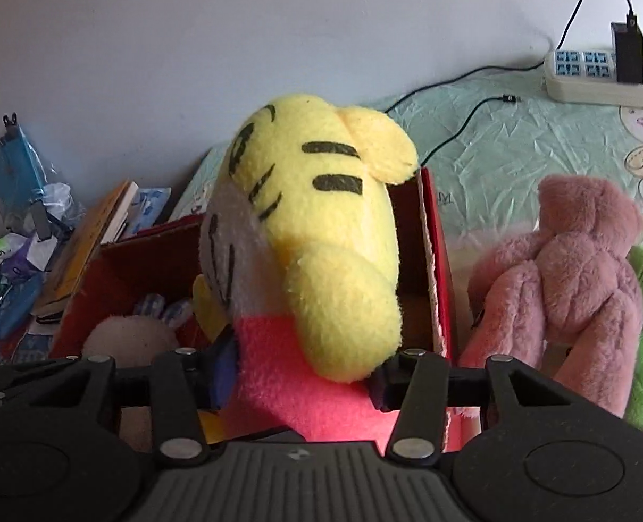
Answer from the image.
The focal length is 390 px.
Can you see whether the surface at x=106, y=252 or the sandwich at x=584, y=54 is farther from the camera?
No sandwich in view, so I can't say.
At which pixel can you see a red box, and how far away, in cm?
x=433, y=264, 18 cm
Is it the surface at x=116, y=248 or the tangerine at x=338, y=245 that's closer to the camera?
I can't see the tangerine here.
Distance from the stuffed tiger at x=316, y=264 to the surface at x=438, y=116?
45 cm
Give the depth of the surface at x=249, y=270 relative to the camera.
12 cm
